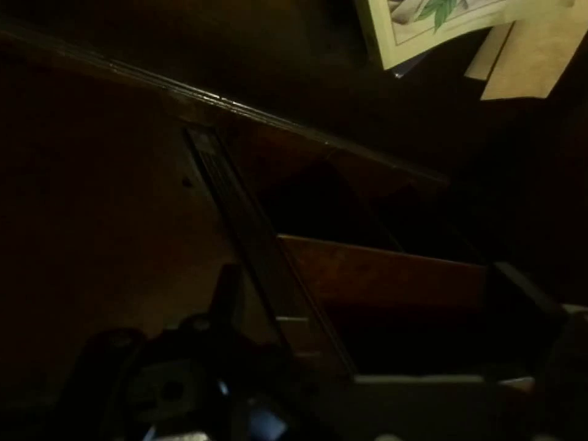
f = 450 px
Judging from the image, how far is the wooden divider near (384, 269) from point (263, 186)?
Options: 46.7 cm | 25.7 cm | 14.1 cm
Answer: 14.1 cm
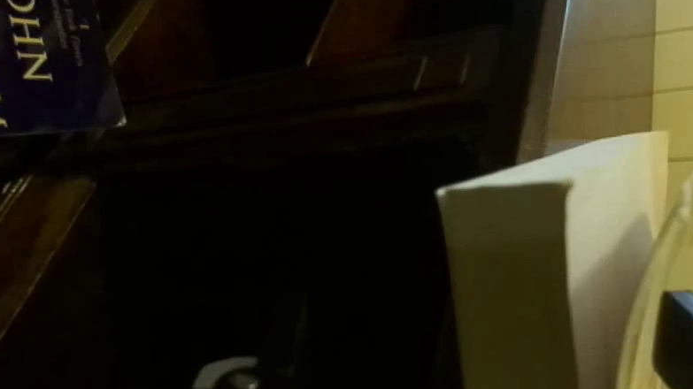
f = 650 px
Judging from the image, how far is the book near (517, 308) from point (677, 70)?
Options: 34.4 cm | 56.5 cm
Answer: 56.5 cm
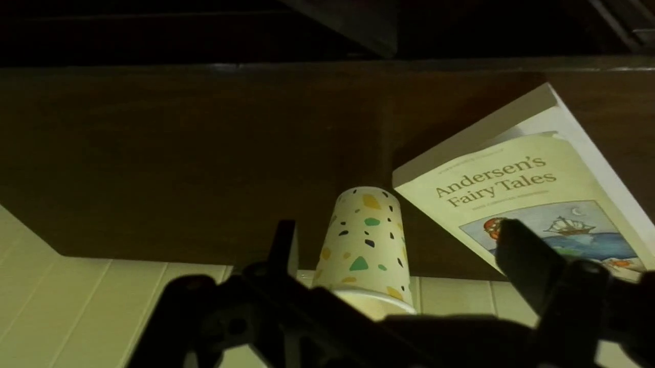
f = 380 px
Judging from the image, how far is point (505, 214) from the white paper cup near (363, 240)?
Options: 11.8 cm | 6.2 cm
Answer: 11.8 cm
